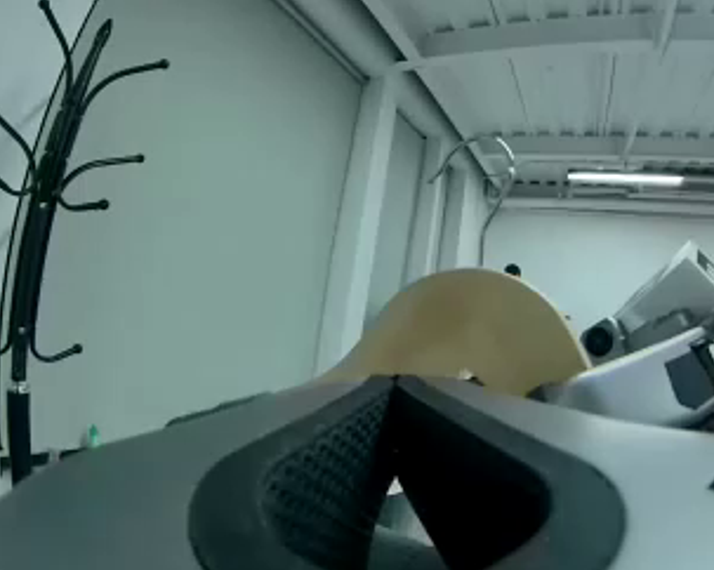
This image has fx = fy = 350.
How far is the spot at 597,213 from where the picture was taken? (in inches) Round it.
143 in
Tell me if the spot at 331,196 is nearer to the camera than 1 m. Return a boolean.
False
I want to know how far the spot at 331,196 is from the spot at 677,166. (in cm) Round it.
363 cm
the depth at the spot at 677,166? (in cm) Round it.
273 cm
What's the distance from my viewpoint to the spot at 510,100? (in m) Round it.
2.43 m
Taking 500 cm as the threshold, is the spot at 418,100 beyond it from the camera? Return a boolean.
False
